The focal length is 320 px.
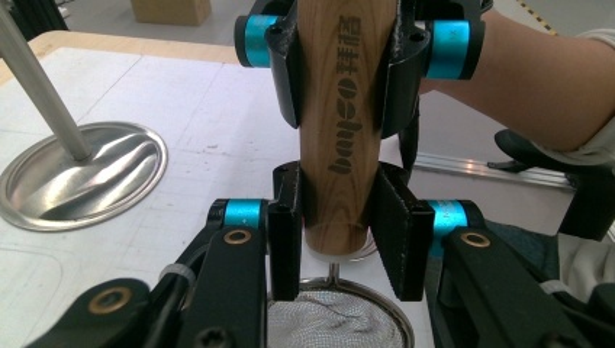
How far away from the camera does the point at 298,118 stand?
3.58 inches

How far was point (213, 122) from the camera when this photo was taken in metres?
0.38

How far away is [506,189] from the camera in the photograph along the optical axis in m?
1.14

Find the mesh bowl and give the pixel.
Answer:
(325, 326)

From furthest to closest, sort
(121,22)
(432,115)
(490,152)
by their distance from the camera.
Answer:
(121,22), (432,115), (490,152)

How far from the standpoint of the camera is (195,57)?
494mm

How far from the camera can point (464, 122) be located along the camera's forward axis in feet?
4.58

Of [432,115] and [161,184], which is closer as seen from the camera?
[161,184]

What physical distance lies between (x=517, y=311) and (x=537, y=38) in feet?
0.88

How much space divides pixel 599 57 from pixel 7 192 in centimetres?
51.1

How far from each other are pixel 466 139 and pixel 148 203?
1321 millimetres

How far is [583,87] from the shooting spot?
0.796 feet

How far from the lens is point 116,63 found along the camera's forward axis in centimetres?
45.5

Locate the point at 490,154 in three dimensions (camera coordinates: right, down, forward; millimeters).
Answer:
(736, -79, 1259)

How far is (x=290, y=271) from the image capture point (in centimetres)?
7.7

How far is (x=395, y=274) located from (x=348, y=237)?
0.060ft

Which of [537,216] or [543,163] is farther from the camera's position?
[537,216]

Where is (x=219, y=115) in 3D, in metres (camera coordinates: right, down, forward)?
(-0.108, -0.072, 0.386)
